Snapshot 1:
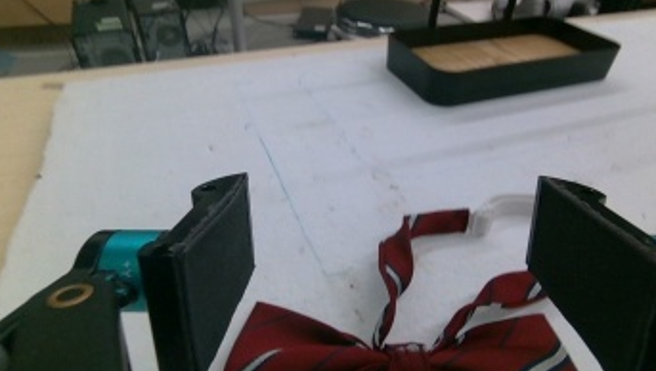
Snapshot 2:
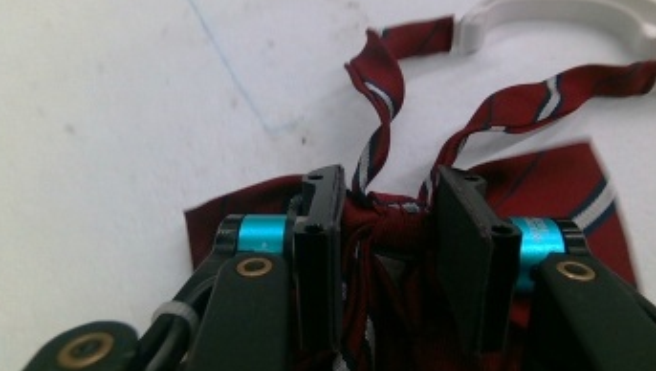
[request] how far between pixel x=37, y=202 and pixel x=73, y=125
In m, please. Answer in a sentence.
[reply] The distance separating pixel x=37, y=202 and pixel x=73, y=125 is roughly 0.032 m.
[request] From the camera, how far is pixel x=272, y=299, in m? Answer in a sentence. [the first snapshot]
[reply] The depth of pixel x=272, y=299 is 0.185 m.
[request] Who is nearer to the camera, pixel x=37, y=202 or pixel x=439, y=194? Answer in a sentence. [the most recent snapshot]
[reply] Of pixel x=37, y=202 and pixel x=439, y=194, the one in front from the camera's view is pixel x=439, y=194.
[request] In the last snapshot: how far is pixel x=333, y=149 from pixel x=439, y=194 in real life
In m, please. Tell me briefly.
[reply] Straight-line distance, pixel x=439, y=194 to pixel x=333, y=149: 0.051 m.
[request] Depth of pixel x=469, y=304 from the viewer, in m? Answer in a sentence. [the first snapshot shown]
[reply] From the lens, pixel x=469, y=304 is about 0.172 m away.
